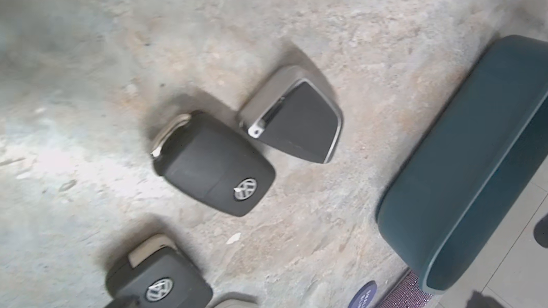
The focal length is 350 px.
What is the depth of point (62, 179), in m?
0.130
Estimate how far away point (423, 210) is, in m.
0.287
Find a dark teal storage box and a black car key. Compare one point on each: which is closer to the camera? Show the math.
Dark teal storage box: pixel (470, 168), depth ≈ 27.7 cm
Black car key: pixel (204, 157), depth ≈ 14.9 cm
Compare the depths: 14.9 < 27.7
Closer: black car key
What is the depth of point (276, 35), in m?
0.164
